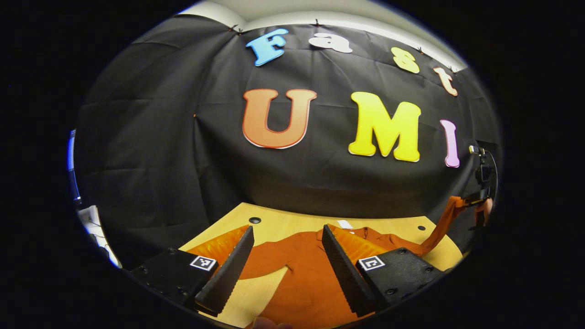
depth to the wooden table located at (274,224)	0.568 meters.
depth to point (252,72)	0.628 meters.
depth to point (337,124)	0.584 meters.
